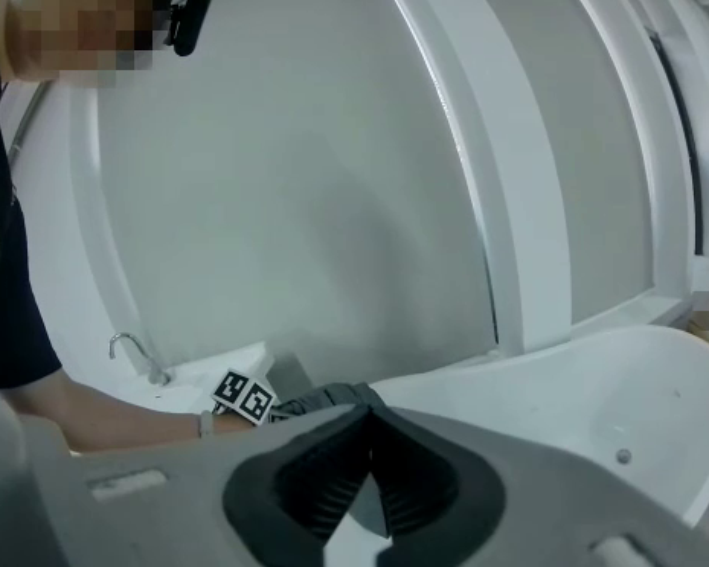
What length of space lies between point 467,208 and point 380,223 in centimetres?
30.4

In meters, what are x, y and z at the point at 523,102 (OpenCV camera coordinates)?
(0.471, -0.522, 0.463)

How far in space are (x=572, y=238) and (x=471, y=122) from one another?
609mm

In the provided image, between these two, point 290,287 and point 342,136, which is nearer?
point 342,136

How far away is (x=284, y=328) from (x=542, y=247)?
926 mm

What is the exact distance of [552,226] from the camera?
536 mm

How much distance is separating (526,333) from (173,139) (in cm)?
152.3

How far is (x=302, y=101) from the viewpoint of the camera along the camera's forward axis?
681 mm

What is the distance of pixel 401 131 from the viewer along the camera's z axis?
681mm

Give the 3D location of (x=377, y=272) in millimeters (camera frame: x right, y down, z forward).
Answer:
(79, -40, 793)

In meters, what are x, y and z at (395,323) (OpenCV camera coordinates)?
(0.151, 0.149, 0.829)

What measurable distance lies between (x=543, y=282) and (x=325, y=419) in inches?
30.09

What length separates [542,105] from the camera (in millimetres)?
582

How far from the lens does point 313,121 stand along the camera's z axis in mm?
696

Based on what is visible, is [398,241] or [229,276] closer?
[398,241]

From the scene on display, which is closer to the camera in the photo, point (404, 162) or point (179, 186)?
point (404, 162)

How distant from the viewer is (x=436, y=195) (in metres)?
0.718

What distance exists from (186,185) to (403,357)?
110.5 cm

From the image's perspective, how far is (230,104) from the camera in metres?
0.698

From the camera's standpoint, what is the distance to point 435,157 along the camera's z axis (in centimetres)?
69.0

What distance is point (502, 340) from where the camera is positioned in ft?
2.572
